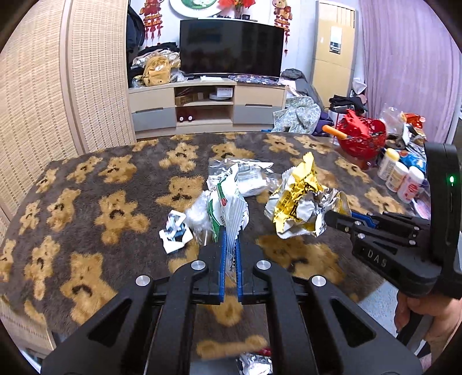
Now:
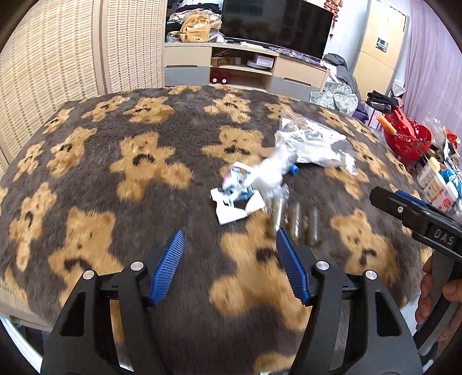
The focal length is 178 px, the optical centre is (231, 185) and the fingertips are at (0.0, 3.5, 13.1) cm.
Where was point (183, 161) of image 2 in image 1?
[143, 212]
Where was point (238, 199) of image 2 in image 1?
[177, 235]
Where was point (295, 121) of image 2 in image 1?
[224, 164]
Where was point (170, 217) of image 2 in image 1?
[136, 252]
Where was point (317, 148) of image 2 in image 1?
[247, 180]
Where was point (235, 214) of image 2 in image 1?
[176, 245]
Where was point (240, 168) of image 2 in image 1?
[174, 214]
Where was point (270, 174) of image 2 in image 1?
[197, 214]
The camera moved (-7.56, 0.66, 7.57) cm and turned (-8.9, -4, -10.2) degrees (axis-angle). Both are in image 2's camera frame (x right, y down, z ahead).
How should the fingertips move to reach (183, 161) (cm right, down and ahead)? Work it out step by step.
In image 1: (143, 212)
Lens distortion: too large to triangulate
Depth by eye ≈ 22.1 cm
Right of the camera ≈ -6.2 cm
Down from the camera ≈ -3.1 cm
Offset = (right, down, depth) − fingertips = (-6.2, -3.1, 22.1) − (0.0, 3.5, 13.1) = (-6.2, -6.6, 9.0) cm
Between the fingers? no
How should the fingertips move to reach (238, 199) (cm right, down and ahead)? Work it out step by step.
In image 1: (177, 235)
Lens distortion: too large to triangulate
Depth by eye ≈ 17.3 cm
Right of the camera = (x − centre x) × depth / focal length = (238 − 231) × 17.3 / 178 = 0.7 cm
Down from the camera = (y − centre y) × depth / focal length = (199 − 185) × 17.3 / 178 = 1.4 cm
Offset = (right, down, depth) − fingertips = (0.7, 1.4, 17.3) − (0.0, 3.5, 13.1) = (0.7, -2.1, 4.2) cm
Between the fingers? no
